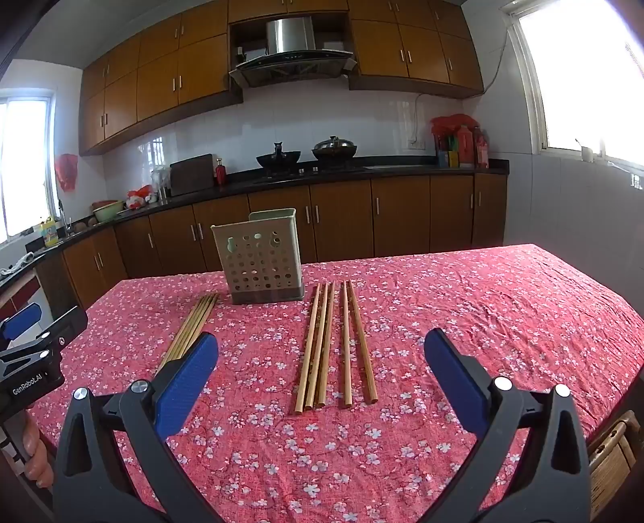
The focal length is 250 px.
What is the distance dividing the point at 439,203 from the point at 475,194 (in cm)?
31.9

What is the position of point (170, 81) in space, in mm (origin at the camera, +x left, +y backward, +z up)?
(1117, -1213, 1329)

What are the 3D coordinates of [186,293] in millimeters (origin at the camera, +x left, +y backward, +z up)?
(281, -460, -67)

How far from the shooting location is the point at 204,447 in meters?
0.164

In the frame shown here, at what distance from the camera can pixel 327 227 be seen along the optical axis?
153.4 centimetres

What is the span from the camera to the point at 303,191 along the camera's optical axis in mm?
1440

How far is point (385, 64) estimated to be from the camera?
4.304 ft

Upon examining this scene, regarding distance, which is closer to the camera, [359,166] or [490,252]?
[490,252]

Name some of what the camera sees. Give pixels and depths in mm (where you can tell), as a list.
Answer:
- red floral cloth [482, 306]: 324 mm
- wooden chair [611, 463]

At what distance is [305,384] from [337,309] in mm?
151

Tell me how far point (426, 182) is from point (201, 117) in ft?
6.093

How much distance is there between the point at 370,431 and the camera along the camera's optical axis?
0.182 metres

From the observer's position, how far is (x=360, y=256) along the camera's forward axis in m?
1.625

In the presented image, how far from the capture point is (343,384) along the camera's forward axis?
0.786 feet

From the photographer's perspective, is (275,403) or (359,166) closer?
(275,403)

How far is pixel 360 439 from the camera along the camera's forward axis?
6.86 inches

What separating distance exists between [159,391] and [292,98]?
2130mm

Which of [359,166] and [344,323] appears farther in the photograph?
[359,166]
